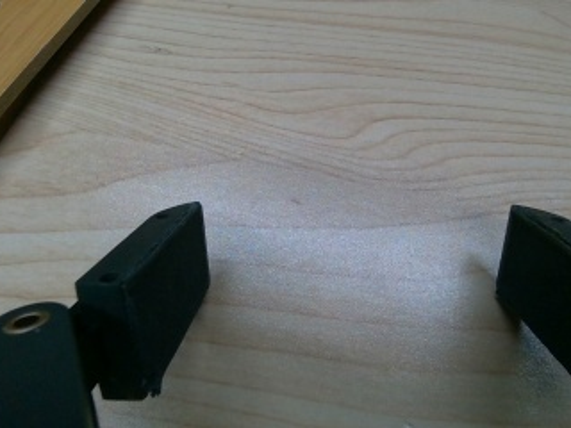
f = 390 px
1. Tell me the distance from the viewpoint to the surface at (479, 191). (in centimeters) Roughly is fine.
11 centimeters
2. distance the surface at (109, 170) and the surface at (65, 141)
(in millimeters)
20 millimeters
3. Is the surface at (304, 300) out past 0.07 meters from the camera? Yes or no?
yes
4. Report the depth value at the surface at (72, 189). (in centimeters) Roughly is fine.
12 centimeters
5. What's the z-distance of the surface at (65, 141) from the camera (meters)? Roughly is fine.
0.13 meters
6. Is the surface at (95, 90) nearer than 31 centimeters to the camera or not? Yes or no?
yes
